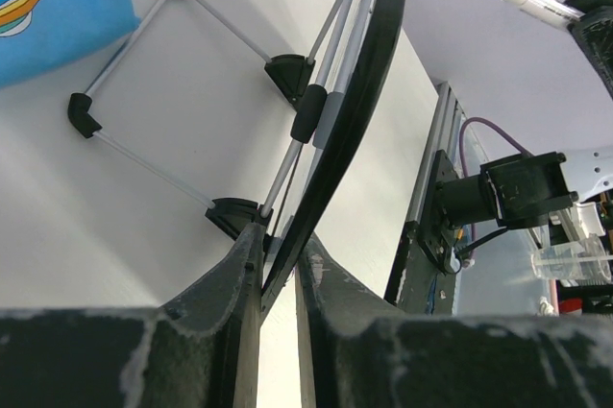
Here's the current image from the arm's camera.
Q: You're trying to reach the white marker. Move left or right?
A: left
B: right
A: B
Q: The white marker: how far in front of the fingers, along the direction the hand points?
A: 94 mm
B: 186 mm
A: A
